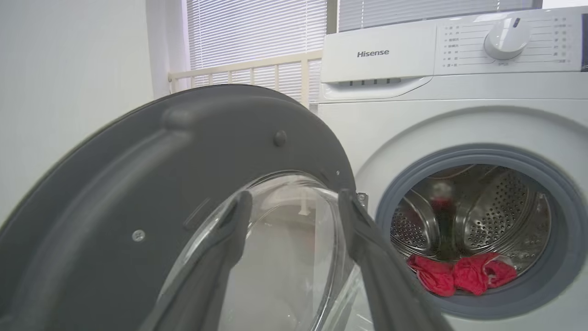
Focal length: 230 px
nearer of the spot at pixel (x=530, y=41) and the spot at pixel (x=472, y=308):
the spot at pixel (x=530, y=41)
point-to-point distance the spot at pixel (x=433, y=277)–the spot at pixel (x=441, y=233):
31 cm
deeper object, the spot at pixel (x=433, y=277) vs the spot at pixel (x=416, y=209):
the spot at pixel (x=416, y=209)
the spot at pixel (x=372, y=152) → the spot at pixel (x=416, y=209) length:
46 cm
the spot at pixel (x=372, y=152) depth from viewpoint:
41 cm
